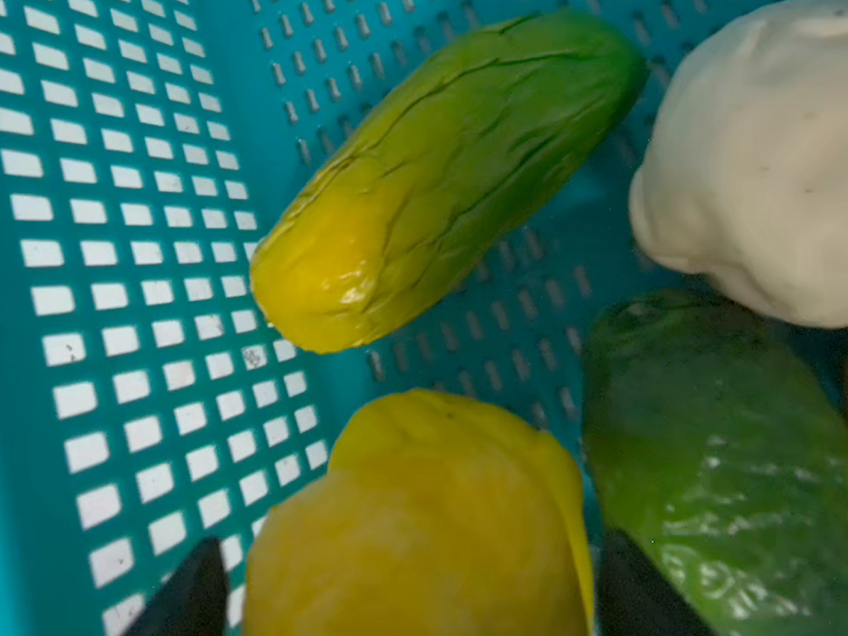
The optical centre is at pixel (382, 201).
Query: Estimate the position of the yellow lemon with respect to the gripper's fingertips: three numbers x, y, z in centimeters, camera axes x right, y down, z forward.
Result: [0.3, -0.4, -1.7]
